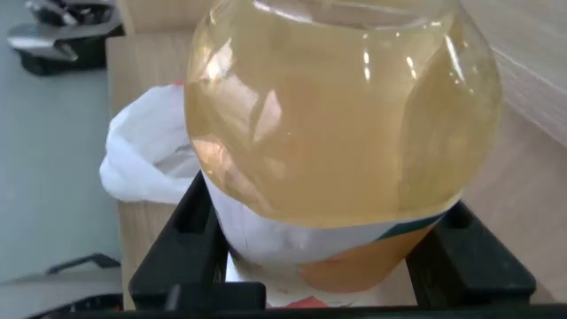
(1) depth of the surface at (81, 205)
Solution: Around 112.9 centimeters.
(2) Depth reading at the surface at (31, 183)?
Solution: The surface at (31, 183) sits about 115.1 centimeters away.
(3) Let me know the depth of the surface at (17, 245).
Solution: Roughly 100.1 centimeters from the viewpoint.
(4) the depth at the surface at (35, 268)?
Solution: Looks like 96.6 centimeters.
(5) Please determine how far apart the surface at (143, 65) and the surface at (35, 268) are.
Solution: ~85.9 centimeters
